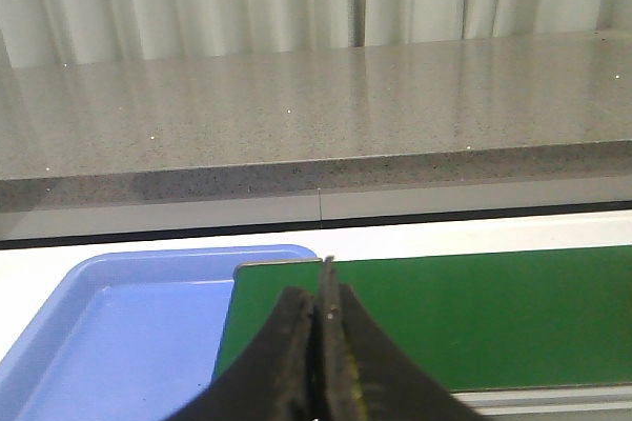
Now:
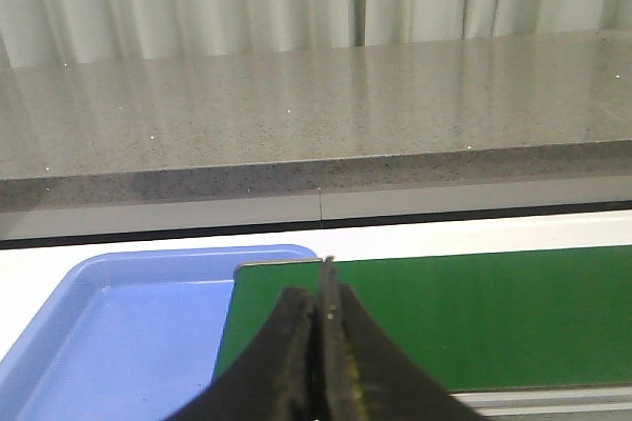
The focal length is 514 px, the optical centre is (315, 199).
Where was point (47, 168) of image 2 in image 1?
[48, 169]
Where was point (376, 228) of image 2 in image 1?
[376, 229]
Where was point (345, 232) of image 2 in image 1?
[345, 232]
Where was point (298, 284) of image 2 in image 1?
[298, 284]
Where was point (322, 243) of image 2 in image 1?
[322, 243]
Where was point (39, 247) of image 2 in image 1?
[39, 248]
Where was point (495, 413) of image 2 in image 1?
[495, 412]
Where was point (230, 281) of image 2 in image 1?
[230, 281]
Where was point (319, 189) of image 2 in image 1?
[318, 190]
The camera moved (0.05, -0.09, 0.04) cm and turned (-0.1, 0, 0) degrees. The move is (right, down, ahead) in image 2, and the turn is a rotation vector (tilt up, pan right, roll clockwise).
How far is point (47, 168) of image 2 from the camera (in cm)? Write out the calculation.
Same point in image 1: (48, 169)
Lens distortion: small
With the camera's turn undone = (48, 169) rotated by (0.1, 0, 0) degrees = (48, 168)
Disparity in x = 48 - 47 = 1 px, too small to triangulate
Depth ≈ 62.3 cm
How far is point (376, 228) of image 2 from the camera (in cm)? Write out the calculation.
Same point in image 1: (376, 229)
Lens distortion: small
With the camera's turn undone = (376, 229) rotated by (0.1, 0, 0) degrees = (376, 228)
Disparity in x = 376 - 376 = 0 px, too small to triangulate
Depth ≈ 63.6 cm
